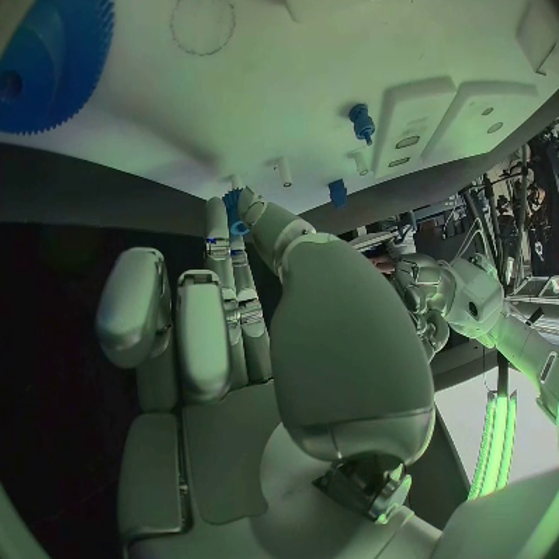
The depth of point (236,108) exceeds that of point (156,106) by two centimetres.
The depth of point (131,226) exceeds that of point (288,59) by nine centimetres.
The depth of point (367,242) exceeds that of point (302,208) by one hundred twenty-three centimetres.
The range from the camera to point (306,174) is seventeen centimetres.
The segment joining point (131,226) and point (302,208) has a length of twenty-one centimetres.
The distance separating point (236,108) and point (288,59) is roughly three centimetres.
